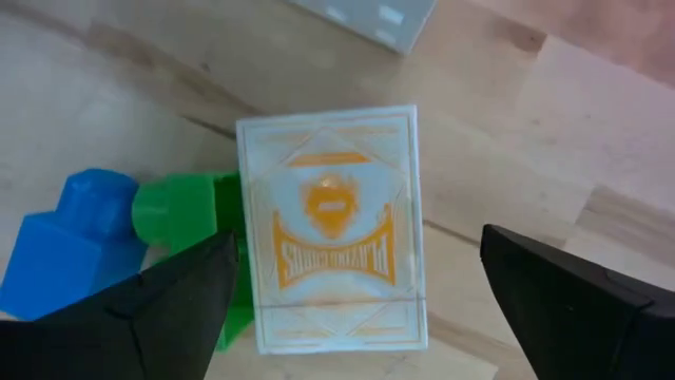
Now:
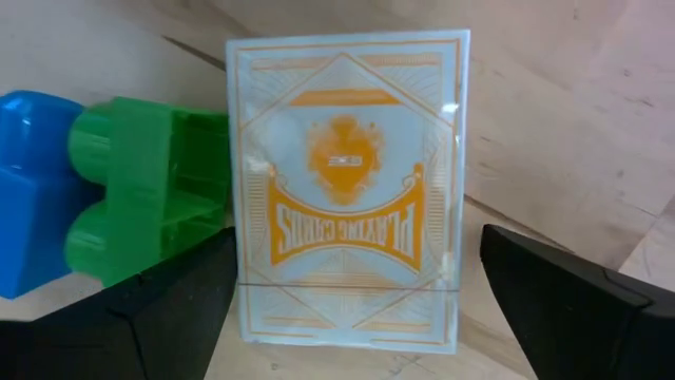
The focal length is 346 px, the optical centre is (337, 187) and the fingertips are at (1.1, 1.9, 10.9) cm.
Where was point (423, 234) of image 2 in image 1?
[395, 257]
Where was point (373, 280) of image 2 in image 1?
[360, 295]
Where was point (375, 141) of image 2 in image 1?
[353, 190]
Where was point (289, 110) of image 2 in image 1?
[287, 170]
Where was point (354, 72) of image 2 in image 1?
[335, 140]
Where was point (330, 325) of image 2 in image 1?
[329, 334]
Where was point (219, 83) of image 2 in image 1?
[230, 151]
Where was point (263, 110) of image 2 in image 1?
[266, 171]
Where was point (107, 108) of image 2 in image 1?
[162, 182]
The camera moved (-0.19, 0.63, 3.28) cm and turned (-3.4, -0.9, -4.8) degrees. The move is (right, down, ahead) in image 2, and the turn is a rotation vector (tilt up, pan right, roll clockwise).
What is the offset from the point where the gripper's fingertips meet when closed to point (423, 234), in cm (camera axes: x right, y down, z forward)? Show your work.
Same point in image 1: (395, 257)
Lens distortion: small
Corrected for the turn = (395, 257) rotated by (3.4, 0.9, 4.8) degrees = (395, 241)
Parallax in x = 395 - 423 = -28 px
Pixels from centre = 395 - 337 = 58 px
Depth = (focal length · move right - pixels from centre · move ahead) / parallax = (346 · (-0.19) - 58 · 3.28) / (-28) = (-65.74 - 190.24) / (-28) = -255.98 / (-28) = 9.1 cm
Right of the camera = (x - centre x) · depth / focal length = (423 - 337) · 9.1 / 346 = 2.3 cm
Down from the camera = (y - centre y) · depth / focal length = (234 - 187) · 9.1 / 346 = 1.2 cm
From the fingertips = (right, down, depth) - fingertips = (2.3, 1.2, 9.1) - (1.1, 1.9, 10.9) = (1.2, -0.7, -1.8) cm
Between the fingers? maybe
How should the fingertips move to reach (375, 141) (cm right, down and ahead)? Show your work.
Same point in image 1: (353, 190)
Lens distortion: small
Corrected for the turn = (353, 190) rotated by (3.4, 0.9, 4.8) degrees = (359, 171)
Parallax in y = 171 - 141 = 30 px
Pixels from centre = 171 - 187 = -16 px
Depth = (focal length · move down - pixels from centre · move ahead) / parallax = (346 · 0.63 - (-16) · 3.28) / 30 = (217.98 - (-52.48)) / 30 = 270.46 / 30 = 9.0 cm
Right of the camera = (x - centre x) · depth / focal length = (375 - 337) · 9.0 / 346 = 1.0 cm
Down from the camera = (y - centre y) · depth / focal length = (141 - 187) · 9.0 / 346 = -1.2 cm
From the fingertips = (right, down, depth) - fingertips = (1.0, -1.2, 9.0) - (1.1, 1.9, 10.9) = (-0.1, -3.1, -1.9) cm
Between the fingers? no
